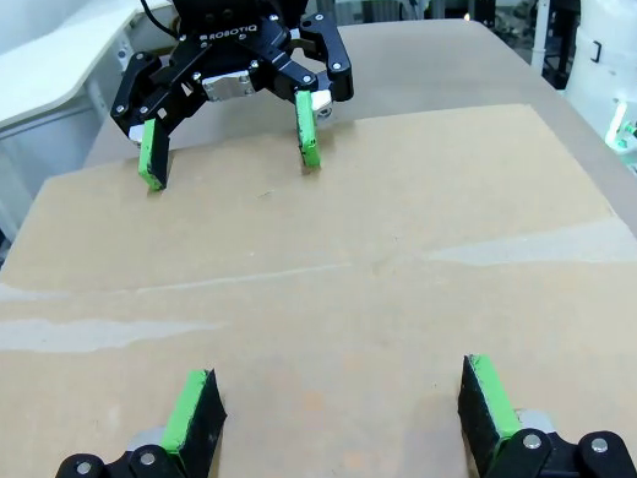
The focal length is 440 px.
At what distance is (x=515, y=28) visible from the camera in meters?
2.631

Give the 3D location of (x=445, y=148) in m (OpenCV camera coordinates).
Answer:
(0.069, -0.049, 0.232)

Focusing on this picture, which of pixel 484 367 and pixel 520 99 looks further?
pixel 520 99

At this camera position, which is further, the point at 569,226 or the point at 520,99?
the point at 520,99

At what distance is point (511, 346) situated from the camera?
14.7 centimetres

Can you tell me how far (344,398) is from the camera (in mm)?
143

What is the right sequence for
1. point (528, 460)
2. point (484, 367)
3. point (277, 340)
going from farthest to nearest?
1. point (277, 340)
2. point (484, 367)
3. point (528, 460)

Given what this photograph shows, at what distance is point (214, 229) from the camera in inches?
8.22

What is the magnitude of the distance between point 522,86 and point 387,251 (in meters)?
0.442

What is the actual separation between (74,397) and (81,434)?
18mm

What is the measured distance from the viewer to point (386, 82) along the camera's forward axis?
0.526m

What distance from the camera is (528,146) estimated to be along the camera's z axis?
22.8cm

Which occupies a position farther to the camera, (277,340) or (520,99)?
(520,99)

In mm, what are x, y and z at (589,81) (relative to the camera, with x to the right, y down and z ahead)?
(422, -249, 573)

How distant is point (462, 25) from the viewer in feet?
2.183

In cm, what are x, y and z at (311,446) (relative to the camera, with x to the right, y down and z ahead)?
(-0.2, 6.7, 13.3)

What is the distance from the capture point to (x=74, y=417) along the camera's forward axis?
0.143 meters

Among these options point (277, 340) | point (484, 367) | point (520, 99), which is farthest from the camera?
point (520, 99)

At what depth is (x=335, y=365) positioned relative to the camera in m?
0.153

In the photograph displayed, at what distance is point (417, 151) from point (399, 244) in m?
0.069

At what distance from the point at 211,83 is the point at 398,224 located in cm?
14.0

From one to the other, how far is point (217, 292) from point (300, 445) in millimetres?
76

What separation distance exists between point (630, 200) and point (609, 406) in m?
0.314
